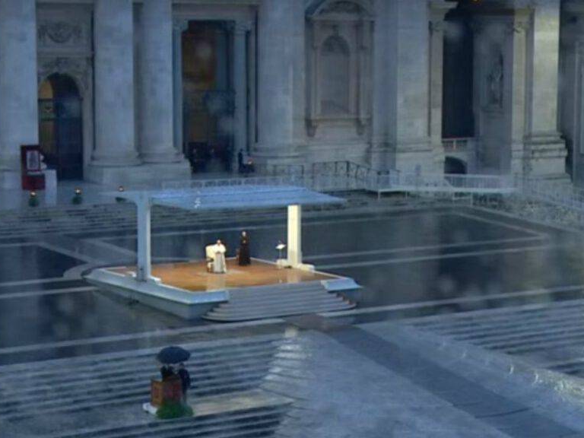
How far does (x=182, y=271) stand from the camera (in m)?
54.3

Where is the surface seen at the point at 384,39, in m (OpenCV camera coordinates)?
(4.07, -7.92, 78.03)

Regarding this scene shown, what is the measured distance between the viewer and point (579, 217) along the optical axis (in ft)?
229

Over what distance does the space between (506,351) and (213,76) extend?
3354 centimetres

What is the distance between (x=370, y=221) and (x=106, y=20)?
44.3 ft

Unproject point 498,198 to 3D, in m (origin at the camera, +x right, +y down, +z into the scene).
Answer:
(8.62, -0.87, 74.05)

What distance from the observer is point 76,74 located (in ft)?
240

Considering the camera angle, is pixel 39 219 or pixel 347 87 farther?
pixel 347 87

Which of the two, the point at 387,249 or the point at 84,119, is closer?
the point at 387,249

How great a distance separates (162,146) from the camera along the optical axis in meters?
73.3

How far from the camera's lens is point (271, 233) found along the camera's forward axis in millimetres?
64747

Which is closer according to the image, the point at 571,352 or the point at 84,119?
the point at 571,352

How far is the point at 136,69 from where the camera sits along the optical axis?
7359 centimetres

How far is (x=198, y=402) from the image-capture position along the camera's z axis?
4205 centimetres

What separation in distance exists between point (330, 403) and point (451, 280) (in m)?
14.7

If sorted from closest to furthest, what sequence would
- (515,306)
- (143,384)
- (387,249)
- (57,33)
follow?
1. (143,384)
2. (515,306)
3. (387,249)
4. (57,33)

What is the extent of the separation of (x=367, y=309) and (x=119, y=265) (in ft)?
31.0

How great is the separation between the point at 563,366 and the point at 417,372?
4946 mm

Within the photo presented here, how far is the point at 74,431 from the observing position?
39.3m

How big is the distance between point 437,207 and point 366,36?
10.0 metres

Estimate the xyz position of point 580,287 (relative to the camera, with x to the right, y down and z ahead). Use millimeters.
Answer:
(9013, 2126, 55399)

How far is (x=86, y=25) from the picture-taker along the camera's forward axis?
239 feet

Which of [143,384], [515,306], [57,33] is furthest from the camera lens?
[57,33]
